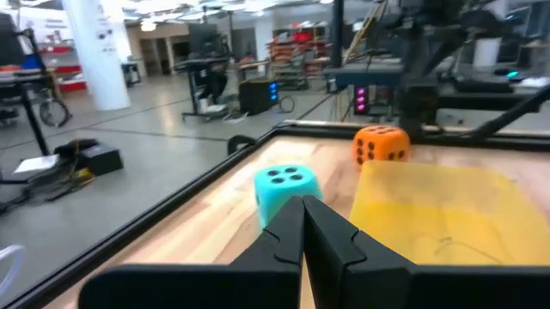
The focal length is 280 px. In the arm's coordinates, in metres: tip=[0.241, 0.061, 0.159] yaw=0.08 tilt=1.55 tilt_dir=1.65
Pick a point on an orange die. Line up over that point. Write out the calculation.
Orange die: at (381, 141)
Going straight down, the gripper lands: below the picture
Gap right in the picture ≈ 0.174 m
Gap up in the picture ≈ 0.395 m
Picture right, in the arm's axes = (cos(yaw), sin(yaw)) = (cos(0.08), sin(0.08)) = (0.997, 0.080)
Picture up, in the arm's axes = (-sin(yaw), cos(yaw)) = (-0.080, 0.997)
Move = gap right · picture right + gap up · picture up = 0.174 · (0.997, 0.080) + 0.395 · (-0.080, 0.997) = (0.142, 0.408) m
Goal = tip + move = (0.241, 0.061) + (0.142, 0.408) = (0.383, 0.469) m
Length of the move = √(0.142² + 0.408²) = 0.432 m
Lined up before moving (within 0.02 m)? 0.432 ≥ 0.02, so no
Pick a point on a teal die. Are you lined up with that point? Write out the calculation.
Teal die: at (284, 181)
Going straight down, the gripper lands: below the picture
Gap right in the picture ≈ -0.009 m
Gap up in the picture ≈ 0.233 m
Picture right, in the arm's axes = (cos(yaw), sin(yaw)) = (cos(0.08), sin(0.08)) = (0.997, 0.080)
Picture up, in the arm's axes = (-sin(yaw), cos(yaw)) = (-0.080, 0.997)
Move = gap right · picture right + gap up · picture up = -0.009 · (0.997, 0.080) + 0.233 · (-0.080, 0.997) = (-0.028, 0.232) m
Goal = tip + move = (0.241, 0.061) + (-0.028, 0.232) = (0.213, 0.293) m
Length of the move = √((-0.028)² + 0.232²) = 0.234 m
Lined up (within 0.02 m)? 0.234 ≥ 0.02, so no
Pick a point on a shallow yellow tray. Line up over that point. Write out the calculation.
Shallow yellow tray: at (451, 215)
Going straight down, the gripper lands: below the picture
Gap right in the picture ≈ 0.231 m
Gap up in the picture ≈ 0.249 m
Picture right, in the arm's axes = (cos(yaw), sin(yaw)) = (cos(0.08), sin(0.08)) = (0.997, 0.080)
Picture up, in the arm's axes = (-sin(yaw), cos(yaw)) = (-0.080, 0.997)
Move = gap right · picture right + gap up · picture up = 0.231 · (0.997, 0.080) + 0.249 · (-0.080, 0.997) = (0.210, 0.267) m
Goal = tip + move = (0.241, 0.061) + (0.210, 0.267) = (0.451, 0.328) m
Length of the move = √(0.210² + 0.267²) = 0.340 m
Lined up before moving (within 0.02 m)? 0.340 ≥ 0.02, so no
